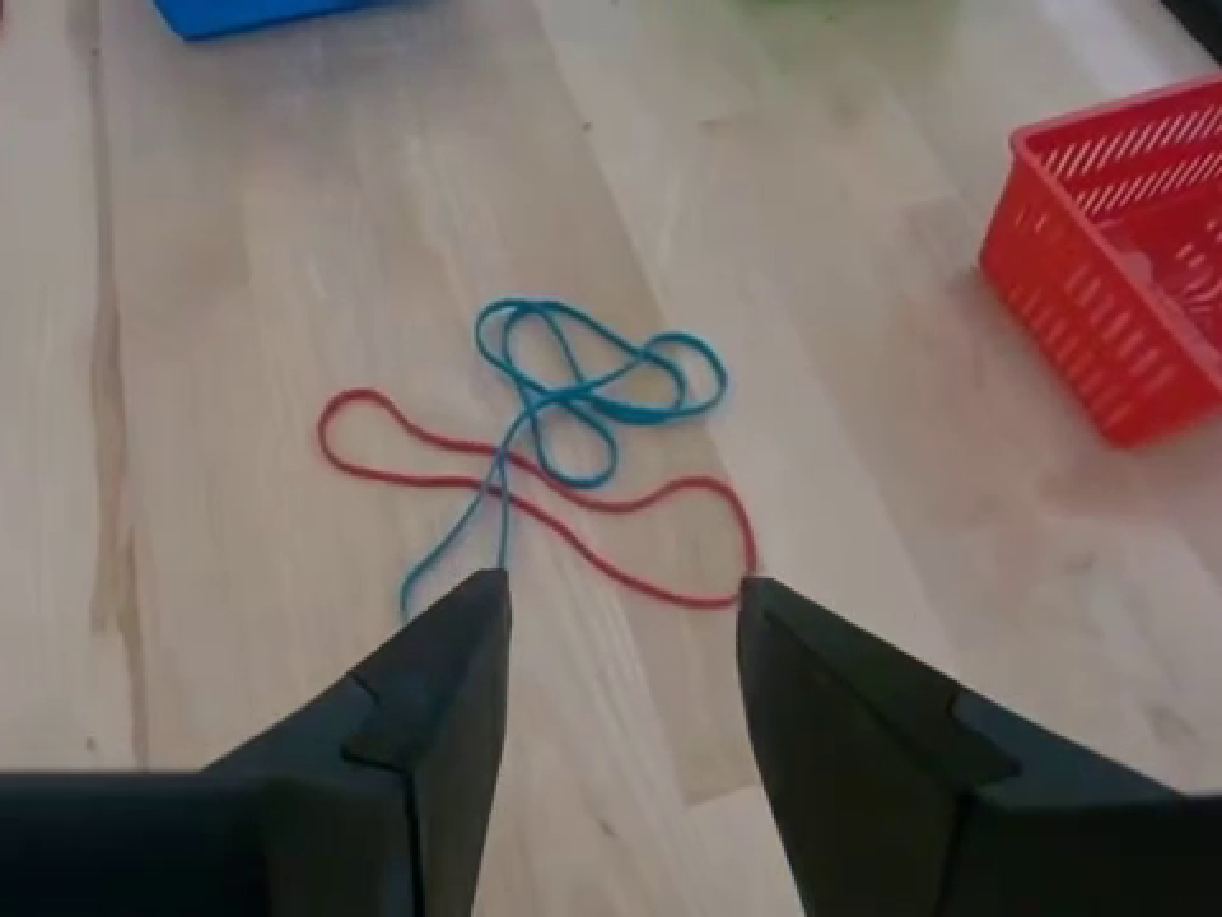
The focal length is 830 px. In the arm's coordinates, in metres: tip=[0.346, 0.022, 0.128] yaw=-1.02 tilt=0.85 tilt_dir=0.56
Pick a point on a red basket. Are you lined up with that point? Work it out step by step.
Red basket: pixel (1174, 240)
Where the gripper would land if it went straight down: (597, 757)
Gap right in the picture: about 0.235 m
Gap up in the picture: about 0.197 m
Picture right, in the arm's axes = (cos(yaw), sin(yaw)) = (cos(-1.02), sin(-1.02)) = (0.523, -0.852)
Picture up, in the arm's axes = (-sin(yaw), cos(yaw)) = (0.852, 0.523)
Move = gap right * picture right + gap up * picture up = 0.235 * (0.523, -0.852) + 0.197 * (0.852, 0.523) = (0.291, -0.097) m
Target = tip + move = (0.346, 0.022) + (0.291, -0.097) = (0.637, -0.075) m
Length of the move = sqrt(0.291^2 + (-0.097)^2) = 0.307 m
Lined up (within 0.02 m)? 0.307 >= 0.02, so no
